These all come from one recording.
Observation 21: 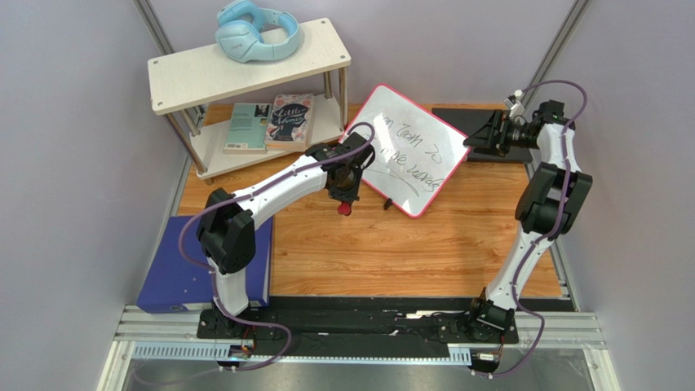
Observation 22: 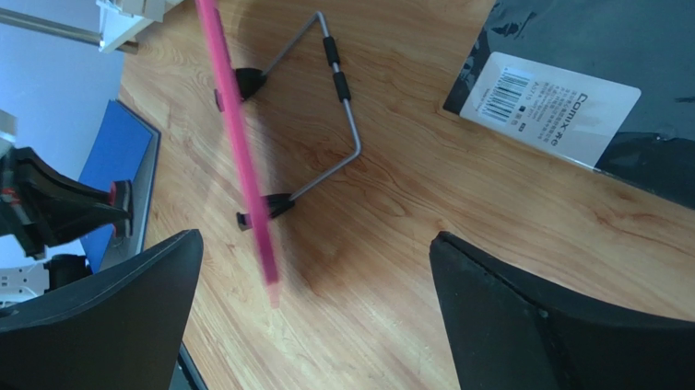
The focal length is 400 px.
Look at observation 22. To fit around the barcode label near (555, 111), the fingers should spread 1.7 inches.
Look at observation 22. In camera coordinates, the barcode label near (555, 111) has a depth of 8.2 inches.
